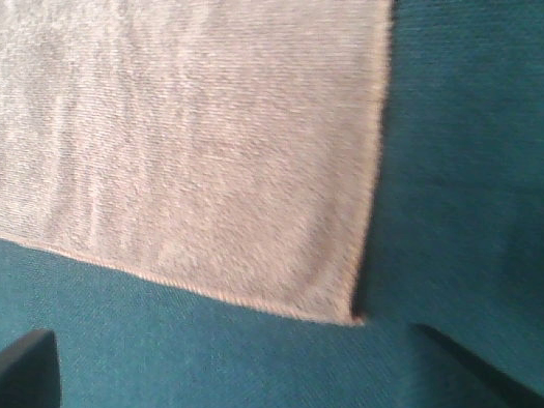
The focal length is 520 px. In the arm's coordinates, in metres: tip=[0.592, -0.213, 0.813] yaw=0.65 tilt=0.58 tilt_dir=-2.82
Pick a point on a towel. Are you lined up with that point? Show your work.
Towel: at (153, 135)
Going straight down, the gripper lands at: (329, 289)
Error right in the image ≈ -0.078 m
Error up in the image ≈ 0.052 m
Image right, in the arm's axes = (cos(yaw), sin(yaw)) = (cos(0.65), sin(0.65)) = (0.796, 0.605)
Image up, in the arm's axes = (-sin(yaw), cos(yaw)) = (-0.605, 0.796)
Move = error right × image right + error up × image up = -0.078 × (0.796, 0.605) + 0.052 × (-0.605, 0.796) = (-0.094, -0.006) m
Target = tip + move = (0.592, -0.213) + (-0.094, -0.006) = (0.498, -0.219) m
Length of the move = √((-0.094)² + (-0.006)²) = 0.094 m
Lined up (within 0.02 m)? 0.094 ≥ 0.02, so no
